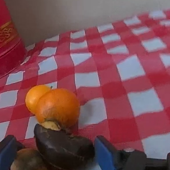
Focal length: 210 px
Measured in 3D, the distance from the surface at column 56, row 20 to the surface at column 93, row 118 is 303 millimeters.
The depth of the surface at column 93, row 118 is 205 millimeters.
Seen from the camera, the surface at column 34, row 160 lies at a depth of 145 millimeters.
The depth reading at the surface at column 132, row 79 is 243 millimeters.
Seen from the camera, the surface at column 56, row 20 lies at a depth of 445 millimeters.
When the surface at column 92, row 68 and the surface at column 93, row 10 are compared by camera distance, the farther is the surface at column 93, row 10.
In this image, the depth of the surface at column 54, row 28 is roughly 453 millimeters.
